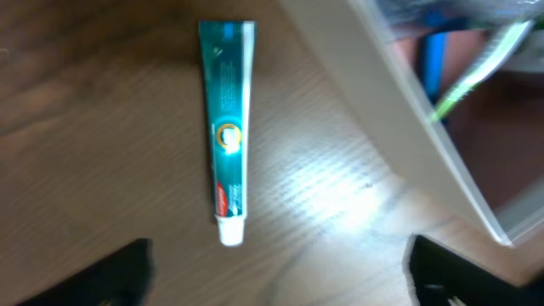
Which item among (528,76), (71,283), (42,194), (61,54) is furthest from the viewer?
(528,76)

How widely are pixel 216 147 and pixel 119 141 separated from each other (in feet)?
0.211

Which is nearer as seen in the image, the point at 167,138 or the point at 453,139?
the point at 167,138

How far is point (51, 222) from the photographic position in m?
0.186

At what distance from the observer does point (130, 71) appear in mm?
167

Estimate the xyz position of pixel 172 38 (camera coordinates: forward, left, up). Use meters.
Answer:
(0.166, 0.061, 0.069)

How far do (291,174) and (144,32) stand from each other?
0.132 meters

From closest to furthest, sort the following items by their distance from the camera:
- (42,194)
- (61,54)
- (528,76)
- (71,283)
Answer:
(71,283) < (61,54) < (42,194) < (528,76)

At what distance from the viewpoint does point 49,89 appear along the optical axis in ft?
0.534

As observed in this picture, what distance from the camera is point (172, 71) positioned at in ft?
0.562

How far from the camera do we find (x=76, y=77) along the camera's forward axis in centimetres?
16.3

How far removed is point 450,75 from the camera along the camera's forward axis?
202 millimetres

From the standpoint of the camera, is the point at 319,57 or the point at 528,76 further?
the point at 528,76

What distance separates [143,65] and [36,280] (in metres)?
0.174

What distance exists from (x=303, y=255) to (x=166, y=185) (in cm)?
12.3

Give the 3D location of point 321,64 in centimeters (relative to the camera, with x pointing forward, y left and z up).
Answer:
(18.5, -3.2, 6.0)

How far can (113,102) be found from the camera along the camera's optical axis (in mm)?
171

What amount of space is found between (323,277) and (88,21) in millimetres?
251

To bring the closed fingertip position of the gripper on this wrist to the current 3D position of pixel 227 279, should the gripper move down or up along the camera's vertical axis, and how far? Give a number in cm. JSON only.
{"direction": "down", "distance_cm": 6.9}

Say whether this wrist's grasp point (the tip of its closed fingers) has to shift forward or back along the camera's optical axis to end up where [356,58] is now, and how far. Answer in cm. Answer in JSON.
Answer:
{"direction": "forward", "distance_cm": 4.8}

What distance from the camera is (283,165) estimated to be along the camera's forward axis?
20.2cm

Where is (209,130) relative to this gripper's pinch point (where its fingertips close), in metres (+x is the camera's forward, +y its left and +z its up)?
(0.081, 0.040, 0.048)

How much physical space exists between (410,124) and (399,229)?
137mm

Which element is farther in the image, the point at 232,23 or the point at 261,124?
the point at 261,124

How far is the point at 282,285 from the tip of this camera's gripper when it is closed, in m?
0.160

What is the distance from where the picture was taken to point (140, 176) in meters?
0.187

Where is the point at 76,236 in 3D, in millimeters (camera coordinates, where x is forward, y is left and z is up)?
(192, 139, -59)
